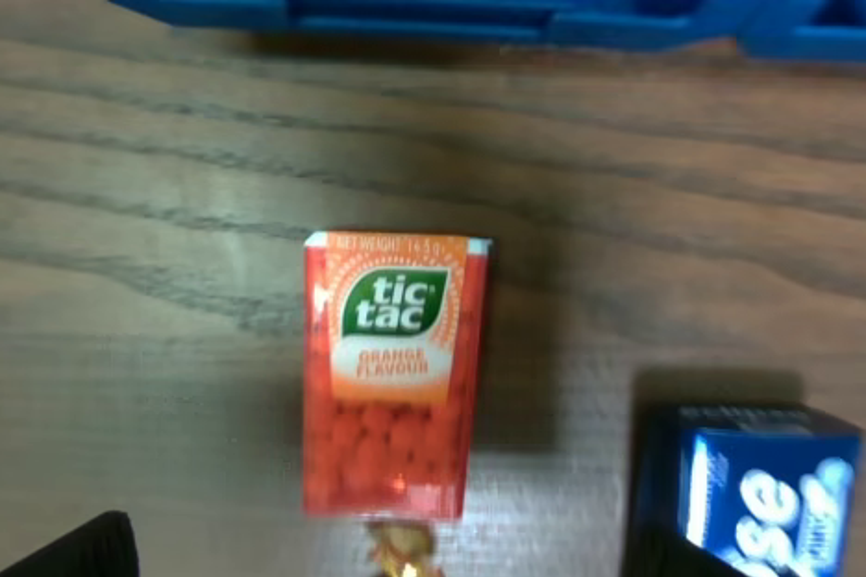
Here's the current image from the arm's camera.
is the end orange box seen at [396, 370] down or up from the blue pack in the frame
Up
If the robot picked up the end orange box seen at [396, 370], would it need to carry it left or right to reach the blue pack?
Right
Does pushing the gripper 4.9 centimetres ahead make its fingertips undershoot the blue pack?
No
